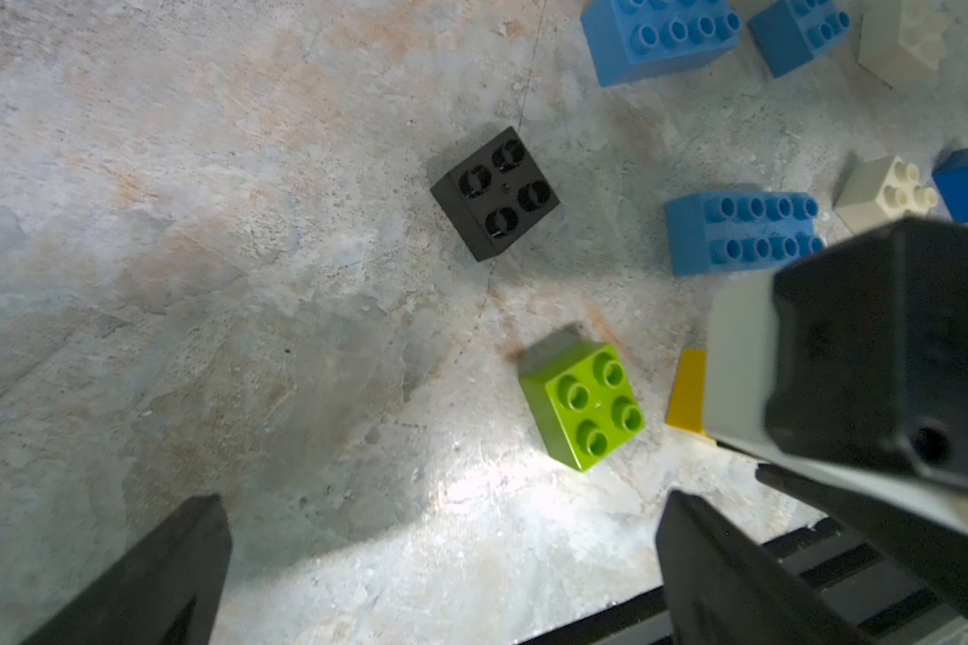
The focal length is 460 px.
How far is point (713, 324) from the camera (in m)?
0.101
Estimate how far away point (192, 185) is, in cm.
14.7
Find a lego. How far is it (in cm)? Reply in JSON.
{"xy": [739, 230], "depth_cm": 19.2}
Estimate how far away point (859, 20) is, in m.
0.265
